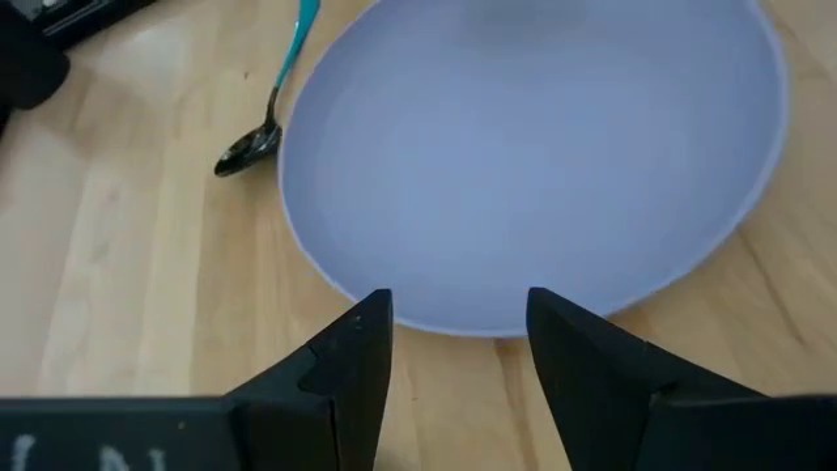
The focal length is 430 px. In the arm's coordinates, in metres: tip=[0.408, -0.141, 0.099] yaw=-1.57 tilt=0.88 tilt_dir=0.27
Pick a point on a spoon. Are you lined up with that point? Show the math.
Spoon: pixel (256, 144)
Going straight down, the gripper lands at: (514, 381)
Gap right in the picture ≈ -0.164 m
Gap up in the picture ≈ 0.170 m
Picture right, in the arm's axes = (cos(yaw), sin(yaw)) = (cos(-1.57), sin(-1.57)) = (0.001, -1.000)
Picture up, in the arm's axes = (-sin(yaw), cos(yaw)) = (1.000, 0.001)
Move = gap right × picture right + gap up × picture up = -0.164 × (0.001, -1.000) + 0.170 × (1.000, 0.001) = (0.170, 0.164) m
Target = tip + move = (0.408, -0.141) + (0.170, 0.164) = (0.578, 0.023) m
Length of the move = √(0.170² + 0.164²) = 0.236 m
Lined up (within 0.02 m)? 0.236 ≥ 0.02, so no
